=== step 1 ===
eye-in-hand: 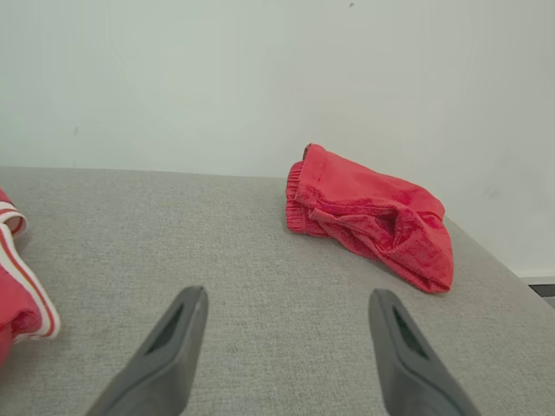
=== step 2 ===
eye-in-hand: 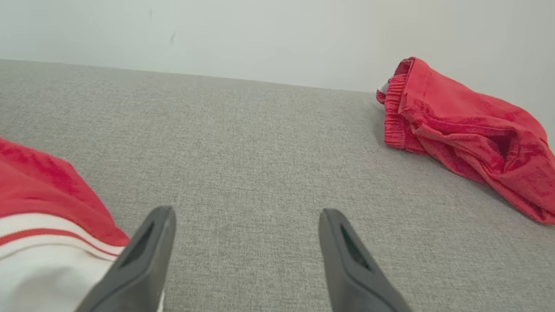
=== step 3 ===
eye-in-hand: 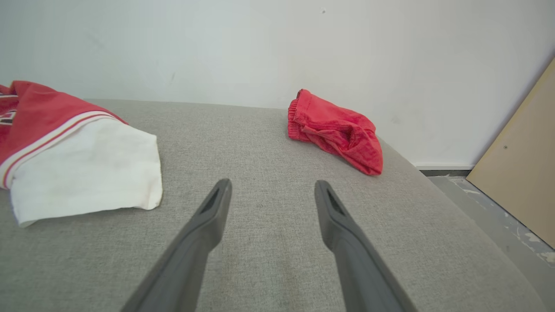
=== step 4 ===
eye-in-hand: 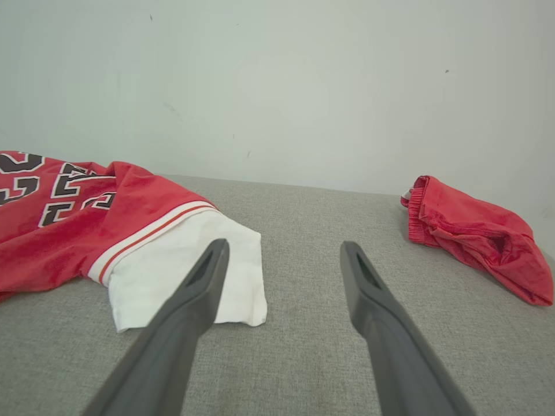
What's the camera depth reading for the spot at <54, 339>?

18.6 cm

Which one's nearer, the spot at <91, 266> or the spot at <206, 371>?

the spot at <206, 371>

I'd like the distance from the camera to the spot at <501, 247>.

26.5 cm

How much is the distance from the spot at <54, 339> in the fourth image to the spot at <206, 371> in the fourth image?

10.8 cm

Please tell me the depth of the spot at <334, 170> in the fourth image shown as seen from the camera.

64.5 cm

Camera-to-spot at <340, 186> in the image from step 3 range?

25.7 cm

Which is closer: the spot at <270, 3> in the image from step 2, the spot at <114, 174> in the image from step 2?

the spot at <114, 174> in the image from step 2

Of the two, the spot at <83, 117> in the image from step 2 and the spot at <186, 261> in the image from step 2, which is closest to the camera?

the spot at <186, 261> in the image from step 2

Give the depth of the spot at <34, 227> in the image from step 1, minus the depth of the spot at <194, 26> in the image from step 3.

-18.8 cm

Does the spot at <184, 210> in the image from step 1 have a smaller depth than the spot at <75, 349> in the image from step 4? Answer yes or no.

no

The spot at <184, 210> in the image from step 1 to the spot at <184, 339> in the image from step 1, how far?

29.3 cm

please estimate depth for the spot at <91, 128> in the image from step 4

64.9 cm

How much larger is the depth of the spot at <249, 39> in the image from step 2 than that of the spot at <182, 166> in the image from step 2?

36.0 cm

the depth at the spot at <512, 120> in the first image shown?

74.3 cm

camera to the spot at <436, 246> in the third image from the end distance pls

22.7 cm

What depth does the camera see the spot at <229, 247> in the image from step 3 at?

17.6 cm

